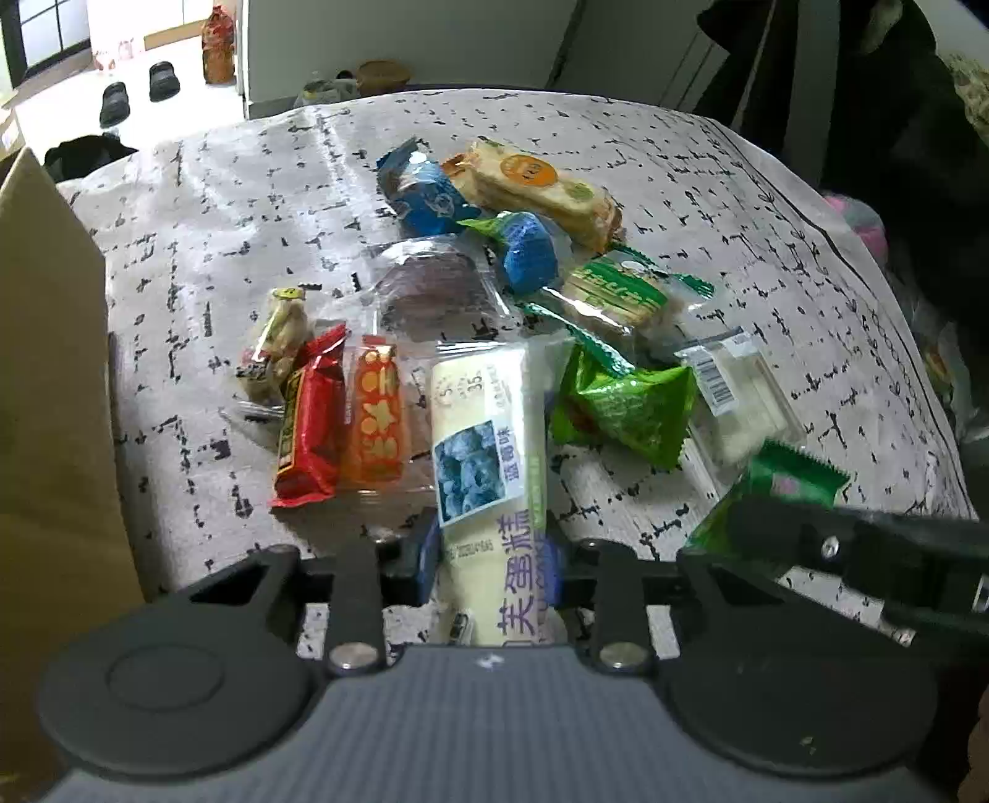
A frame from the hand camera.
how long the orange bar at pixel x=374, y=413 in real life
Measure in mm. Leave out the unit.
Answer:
52
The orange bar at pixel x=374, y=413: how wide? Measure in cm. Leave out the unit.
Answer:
1.9
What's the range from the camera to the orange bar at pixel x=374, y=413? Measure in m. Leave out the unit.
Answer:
0.154
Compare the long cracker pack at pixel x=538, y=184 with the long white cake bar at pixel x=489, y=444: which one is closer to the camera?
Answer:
long white cake bar
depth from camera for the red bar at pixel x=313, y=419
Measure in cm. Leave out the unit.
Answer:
14.8
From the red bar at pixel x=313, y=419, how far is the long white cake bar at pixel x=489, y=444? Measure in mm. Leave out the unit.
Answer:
60
